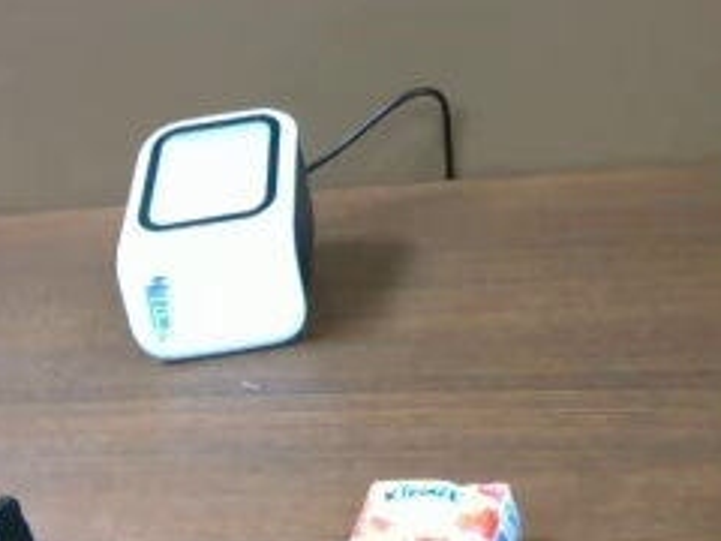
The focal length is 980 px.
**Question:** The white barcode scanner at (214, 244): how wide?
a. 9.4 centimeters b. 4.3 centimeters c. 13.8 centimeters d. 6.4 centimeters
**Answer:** a

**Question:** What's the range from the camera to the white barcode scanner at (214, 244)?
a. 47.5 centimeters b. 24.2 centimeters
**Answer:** a

